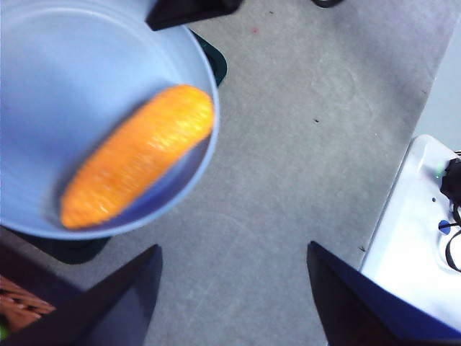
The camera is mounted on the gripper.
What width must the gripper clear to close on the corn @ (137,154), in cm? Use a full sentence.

Width-wise, the corn @ (137,154) comes in at 4.7 centimetres.

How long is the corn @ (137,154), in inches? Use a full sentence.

The longest measurement of the corn @ (137,154) is around 5.6 inches.

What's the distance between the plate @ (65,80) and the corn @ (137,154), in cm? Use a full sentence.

From the plate @ (65,80) to the corn @ (137,154) it is 7.4 centimetres.

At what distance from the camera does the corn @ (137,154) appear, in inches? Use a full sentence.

The depth of the corn @ (137,154) is 9.3 inches.

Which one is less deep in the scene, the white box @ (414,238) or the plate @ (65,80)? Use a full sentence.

In the comparison between the white box @ (414,238) and the plate @ (65,80), the closer to the camera is the plate.

